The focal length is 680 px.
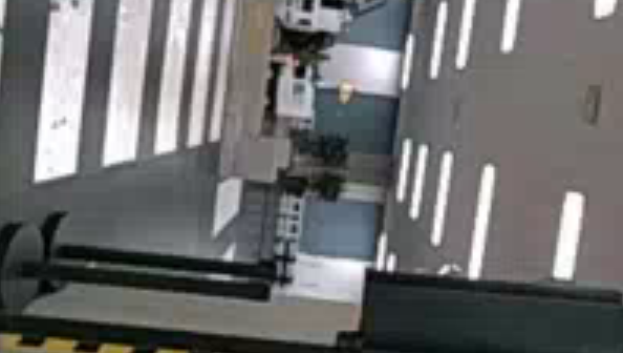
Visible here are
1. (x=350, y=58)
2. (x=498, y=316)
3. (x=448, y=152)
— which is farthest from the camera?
(x=350, y=58)

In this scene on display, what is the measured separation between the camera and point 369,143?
11.377 meters

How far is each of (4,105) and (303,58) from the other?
24.087 feet

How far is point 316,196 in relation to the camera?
11529 millimetres

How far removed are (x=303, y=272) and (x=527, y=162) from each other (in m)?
6.770

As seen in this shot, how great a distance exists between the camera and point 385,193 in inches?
451.22

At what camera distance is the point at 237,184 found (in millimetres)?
7688

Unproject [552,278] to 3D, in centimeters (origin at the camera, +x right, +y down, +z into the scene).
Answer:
(159.5, 67.8, 436.0)

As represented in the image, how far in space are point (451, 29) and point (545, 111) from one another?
4.410 meters

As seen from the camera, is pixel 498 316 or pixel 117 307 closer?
pixel 498 316

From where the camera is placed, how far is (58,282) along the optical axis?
2644mm

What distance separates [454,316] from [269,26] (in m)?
5.498

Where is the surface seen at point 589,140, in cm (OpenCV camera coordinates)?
(173.9, -22.7, 408.4)

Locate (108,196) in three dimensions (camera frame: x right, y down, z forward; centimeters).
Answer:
(-95.2, 9.7, 336.6)

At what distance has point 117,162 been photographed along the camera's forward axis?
3445mm

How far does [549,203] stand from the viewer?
4714 mm

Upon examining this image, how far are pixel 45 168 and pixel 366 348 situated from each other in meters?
1.503

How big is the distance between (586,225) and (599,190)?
0.247m

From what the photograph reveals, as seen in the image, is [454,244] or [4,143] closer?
[4,143]

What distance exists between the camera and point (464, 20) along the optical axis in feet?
27.586

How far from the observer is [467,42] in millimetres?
8118

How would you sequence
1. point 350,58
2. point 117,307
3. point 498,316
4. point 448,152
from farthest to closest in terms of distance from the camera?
point 350,58 → point 448,152 → point 117,307 → point 498,316

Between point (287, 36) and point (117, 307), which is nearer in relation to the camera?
point (117, 307)
